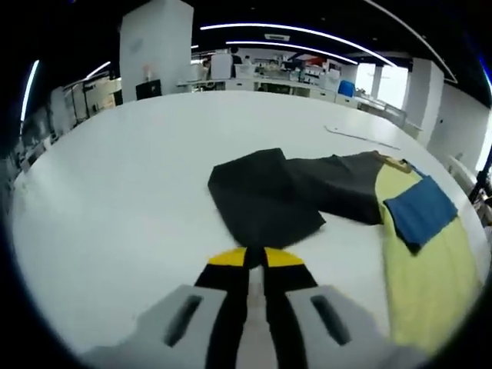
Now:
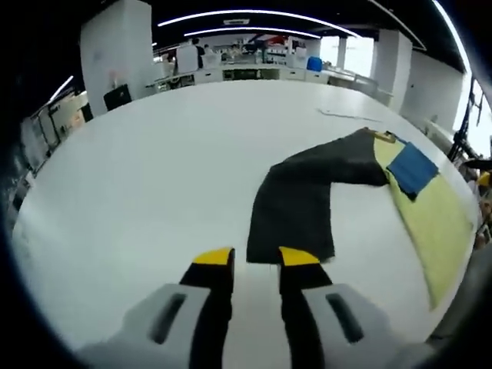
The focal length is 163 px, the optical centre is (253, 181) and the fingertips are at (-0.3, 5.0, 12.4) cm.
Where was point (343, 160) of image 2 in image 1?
[329, 183]
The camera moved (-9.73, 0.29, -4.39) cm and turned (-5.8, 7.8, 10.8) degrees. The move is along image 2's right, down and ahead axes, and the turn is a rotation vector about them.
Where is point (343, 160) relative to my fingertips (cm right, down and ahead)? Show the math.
In image 1: (329, 183)
Lens distortion: too large to triangulate
Depth by eye ≈ 24.3 cm
Right of the camera ≈ 15.2 cm
Down from the camera ≈ -3.6 cm
Offset = (right, down, depth) − fingertips = (15.2, -3.6, 24.3) − (-0.3, 5.0, 12.4) = (15.5, -8.6, 11.9) cm
Is that point where the fingertips would close? no
